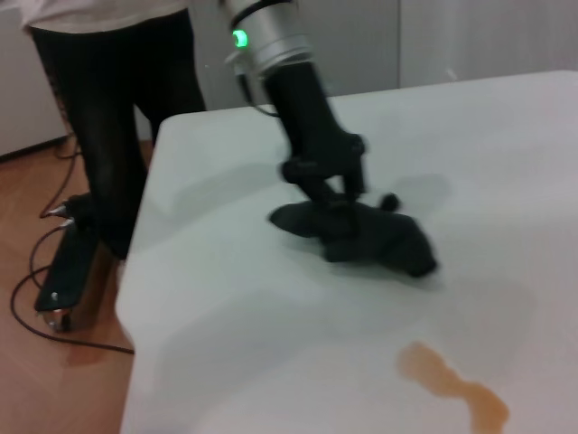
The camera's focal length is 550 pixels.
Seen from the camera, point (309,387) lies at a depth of 15 inches.
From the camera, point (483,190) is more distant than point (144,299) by 4 inches.
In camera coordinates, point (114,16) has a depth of 44 inches.
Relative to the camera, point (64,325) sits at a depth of 55 inches.
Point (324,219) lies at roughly 18 inches from the camera.
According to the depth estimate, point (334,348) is 16 inches from the camera.
